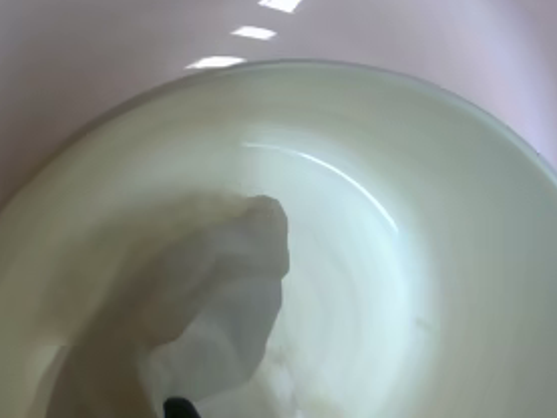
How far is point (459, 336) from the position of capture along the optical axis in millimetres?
152

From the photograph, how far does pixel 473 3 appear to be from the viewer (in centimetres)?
14.4

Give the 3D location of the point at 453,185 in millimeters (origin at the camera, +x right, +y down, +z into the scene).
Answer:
(35, -5, 142)

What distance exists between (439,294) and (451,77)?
47 millimetres

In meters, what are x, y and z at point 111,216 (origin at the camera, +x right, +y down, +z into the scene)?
(-0.035, 0.001, 0.133)

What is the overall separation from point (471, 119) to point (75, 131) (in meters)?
0.08

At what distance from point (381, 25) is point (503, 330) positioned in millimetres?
68

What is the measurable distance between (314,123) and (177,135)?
28 millimetres

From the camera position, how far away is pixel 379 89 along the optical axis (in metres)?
0.13

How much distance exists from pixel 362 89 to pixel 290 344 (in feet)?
0.19

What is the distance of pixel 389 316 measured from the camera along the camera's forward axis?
0.16 meters

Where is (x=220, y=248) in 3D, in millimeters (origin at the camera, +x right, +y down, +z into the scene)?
(-13, 8, 142)

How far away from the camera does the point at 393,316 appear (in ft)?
0.51

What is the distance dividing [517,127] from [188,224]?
0.07 m

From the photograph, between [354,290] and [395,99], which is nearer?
[395,99]

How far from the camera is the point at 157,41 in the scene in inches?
5.43

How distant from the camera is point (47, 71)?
0.13 meters

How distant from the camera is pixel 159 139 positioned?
0.437 ft

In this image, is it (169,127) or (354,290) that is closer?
(169,127)

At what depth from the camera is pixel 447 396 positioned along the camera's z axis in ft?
0.50
